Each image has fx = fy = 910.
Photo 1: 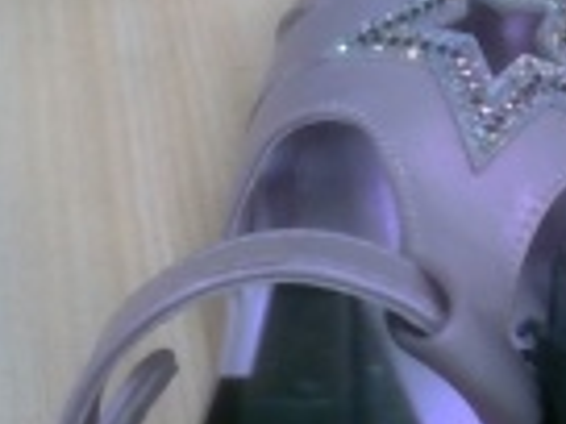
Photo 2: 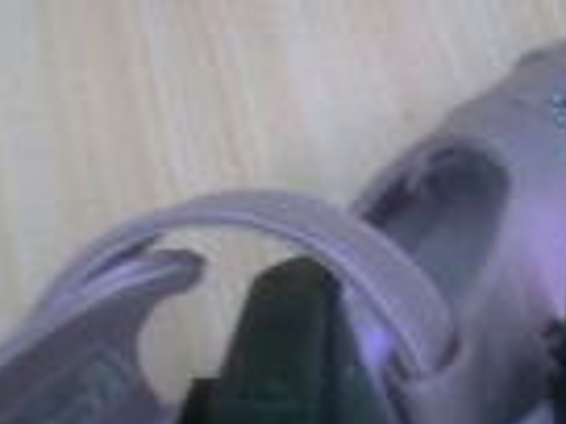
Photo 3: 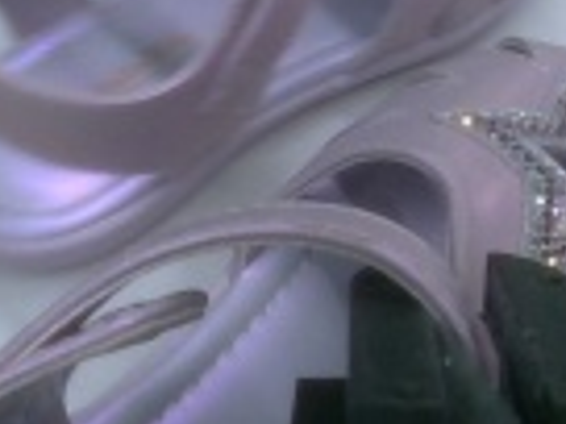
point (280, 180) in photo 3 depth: 22.0cm
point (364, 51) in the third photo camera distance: 22.1cm
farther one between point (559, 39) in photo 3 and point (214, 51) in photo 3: point (559, 39) in photo 3
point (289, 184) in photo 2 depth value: 16.7cm
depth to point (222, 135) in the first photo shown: 18.0cm
